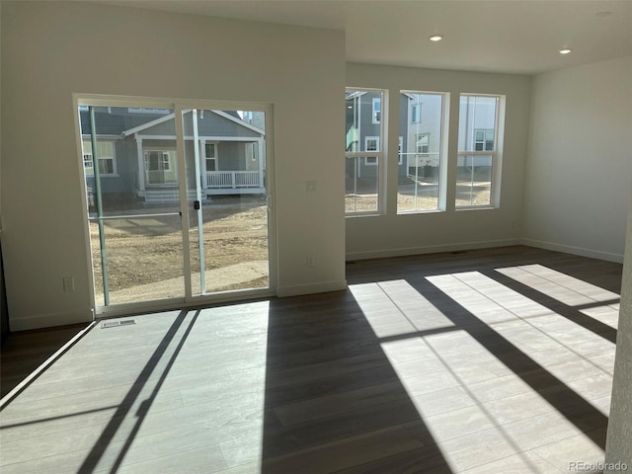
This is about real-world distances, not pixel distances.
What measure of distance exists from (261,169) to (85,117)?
1617 millimetres

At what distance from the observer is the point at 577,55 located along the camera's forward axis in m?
5.49

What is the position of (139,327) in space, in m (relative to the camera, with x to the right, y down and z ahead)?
(-1.50, 0.77, 3.71)

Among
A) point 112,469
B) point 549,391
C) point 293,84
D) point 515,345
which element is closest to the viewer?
point 112,469

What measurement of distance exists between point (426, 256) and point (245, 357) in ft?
12.8

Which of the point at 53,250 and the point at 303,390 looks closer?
the point at 303,390

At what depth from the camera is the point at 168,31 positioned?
379 centimetres

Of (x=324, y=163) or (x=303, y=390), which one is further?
(x=324, y=163)

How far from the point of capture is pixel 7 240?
3.56 m

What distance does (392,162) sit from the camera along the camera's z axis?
6.15 m

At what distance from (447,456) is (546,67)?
19.8ft

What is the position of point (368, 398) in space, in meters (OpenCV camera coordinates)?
(0.31, 0.95, 2.56)

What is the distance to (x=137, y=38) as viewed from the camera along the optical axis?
12.2ft

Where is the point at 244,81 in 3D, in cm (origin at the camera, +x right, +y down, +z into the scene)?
(-67, -146, 409)

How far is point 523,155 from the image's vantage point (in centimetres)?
697

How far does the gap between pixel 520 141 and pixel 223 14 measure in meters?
5.11

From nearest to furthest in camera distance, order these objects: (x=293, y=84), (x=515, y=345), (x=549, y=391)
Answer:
(x=549, y=391)
(x=515, y=345)
(x=293, y=84)

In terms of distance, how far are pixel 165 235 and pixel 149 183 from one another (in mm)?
513

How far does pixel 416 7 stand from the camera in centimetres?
368

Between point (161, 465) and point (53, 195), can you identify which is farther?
point (53, 195)

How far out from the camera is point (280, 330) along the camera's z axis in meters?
3.62

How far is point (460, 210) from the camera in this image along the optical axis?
22.0 ft

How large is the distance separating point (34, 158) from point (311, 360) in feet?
9.13
